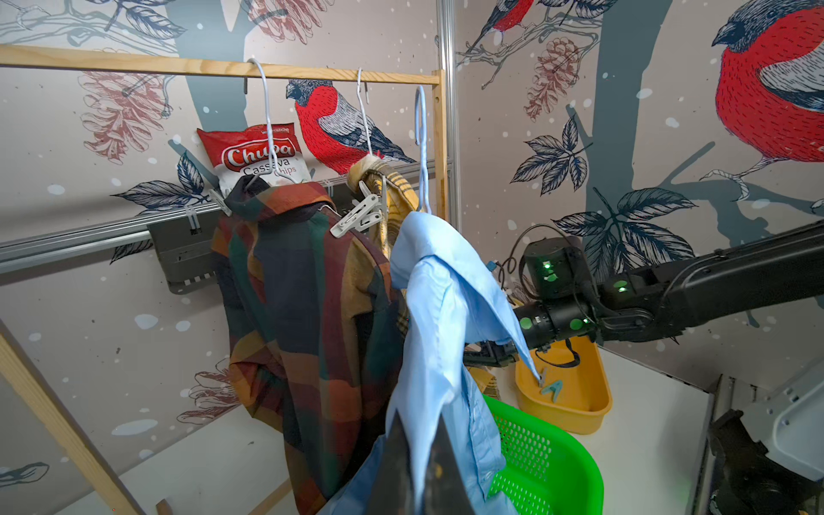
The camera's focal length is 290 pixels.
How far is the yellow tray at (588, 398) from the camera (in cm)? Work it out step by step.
True span ≈ 18.3 cm
Edge pixels: (518, 402), (606, 378)
Span in pixels = √((606 − 518)² + (402 − 378)²) = 91 px
Depth = focal length × true span / span in pixels = 290 × 18.3 / 91 = 58.3 cm
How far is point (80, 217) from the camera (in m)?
0.481
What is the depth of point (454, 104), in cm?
91.7
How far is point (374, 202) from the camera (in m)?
0.310
